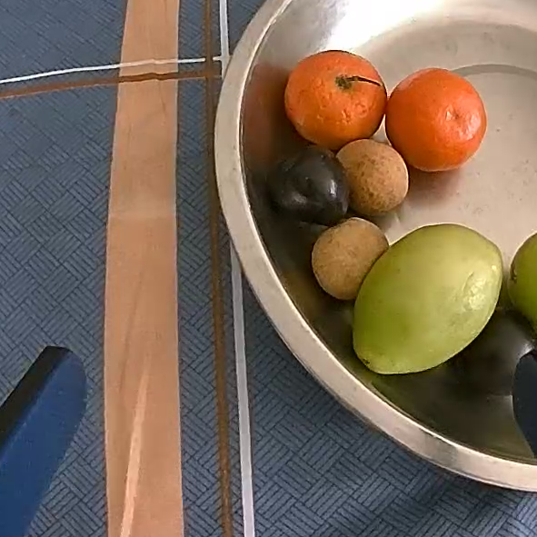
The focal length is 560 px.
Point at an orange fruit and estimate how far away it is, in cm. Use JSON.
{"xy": [436, 110], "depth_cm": 18.5}
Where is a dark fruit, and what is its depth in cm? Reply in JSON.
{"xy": [305, 187], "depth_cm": 17.2}
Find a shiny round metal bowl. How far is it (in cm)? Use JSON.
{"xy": [532, 24], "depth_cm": 24.2}
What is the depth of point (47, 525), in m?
0.144
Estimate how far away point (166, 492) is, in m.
0.153
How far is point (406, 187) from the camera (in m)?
0.189
